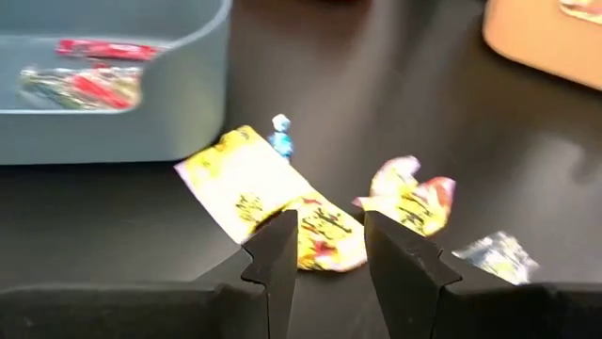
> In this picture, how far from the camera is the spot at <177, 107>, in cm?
about 19.5 cm
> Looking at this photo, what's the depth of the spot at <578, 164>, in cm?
about 31.0 cm
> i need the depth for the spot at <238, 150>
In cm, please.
about 25.2 cm
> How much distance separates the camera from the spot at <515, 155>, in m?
about 0.305 m
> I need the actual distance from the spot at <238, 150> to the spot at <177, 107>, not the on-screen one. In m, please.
about 0.067 m
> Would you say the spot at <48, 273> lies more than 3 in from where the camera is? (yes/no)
yes
